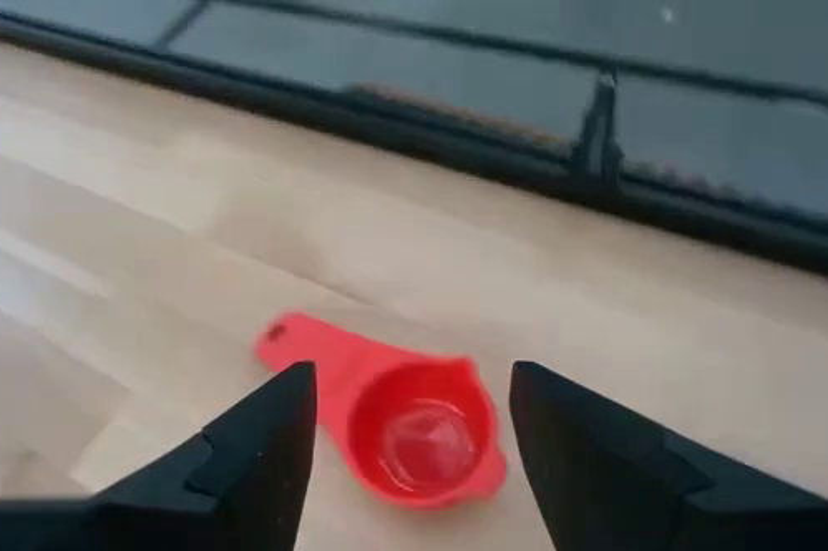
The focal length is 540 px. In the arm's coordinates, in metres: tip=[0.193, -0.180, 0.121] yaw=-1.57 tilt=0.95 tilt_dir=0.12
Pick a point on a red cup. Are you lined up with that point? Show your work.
Red cup: at (409, 407)
Where the gripper would land if lowered straight down: (451, 522)
Error right in the image ≈ -0.015 m
Error up in the image ≈ 0.045 m
Image right, in the arm's axes = (cos(yaw), sin(yaw)) = (cos(-1.57), sin(-1.57)) = (0.001, -1.000)
Image up, in the arm's axes = (-sin(yaw), cos(yaw)) = (1.000, 0.001)
Move = error right · image right + error up · image up = -0.015 · (0.001, -1.000) + 0.045 · (1.000, 0.001) = (0.045, 0.015) m
Target = tip + move = (0.193, -0.180) + (0.045, 0.015) = (0.238, -0.165) m
Distance to move = √(0.045² + 0.015²) = 0.047 m
Lined up (within 0.02 m)? 0.047 ≥ 0.02, so no
